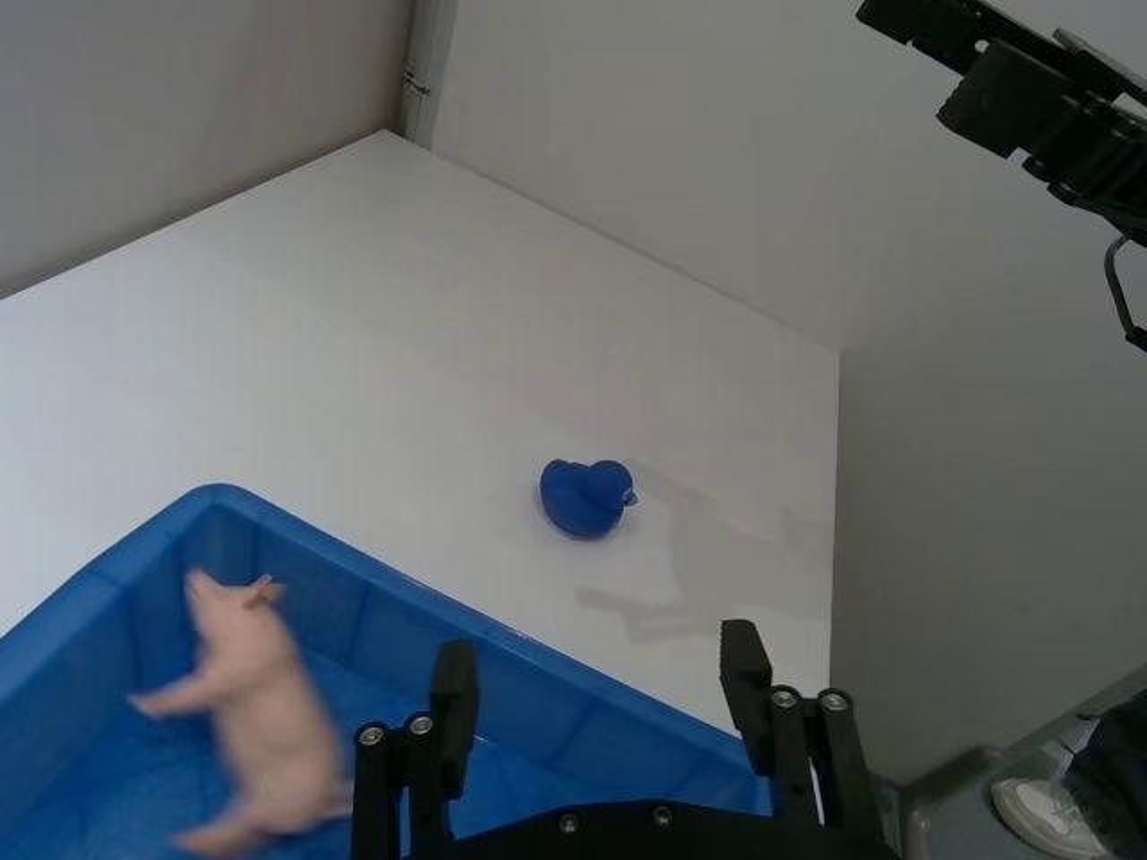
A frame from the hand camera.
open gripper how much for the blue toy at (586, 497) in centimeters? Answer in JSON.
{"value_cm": 5.2}
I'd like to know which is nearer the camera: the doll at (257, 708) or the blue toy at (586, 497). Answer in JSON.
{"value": "doll"}
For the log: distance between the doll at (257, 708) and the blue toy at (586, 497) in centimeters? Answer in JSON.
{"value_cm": 19.0}
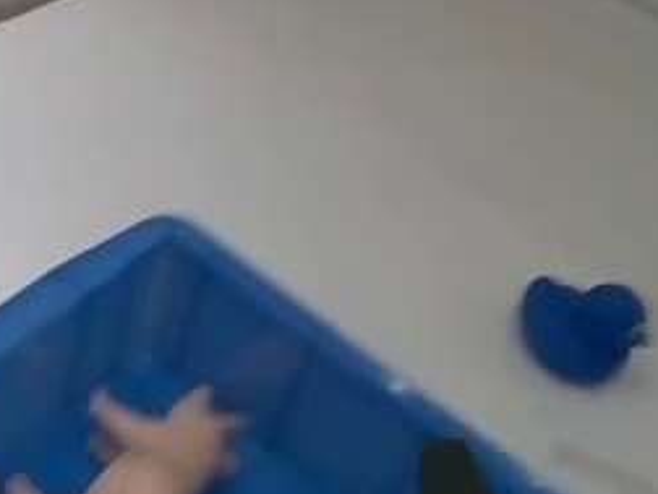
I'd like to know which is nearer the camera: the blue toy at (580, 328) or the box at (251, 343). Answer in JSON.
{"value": "box"}
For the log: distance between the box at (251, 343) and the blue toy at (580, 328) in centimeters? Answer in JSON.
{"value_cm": 15.8}
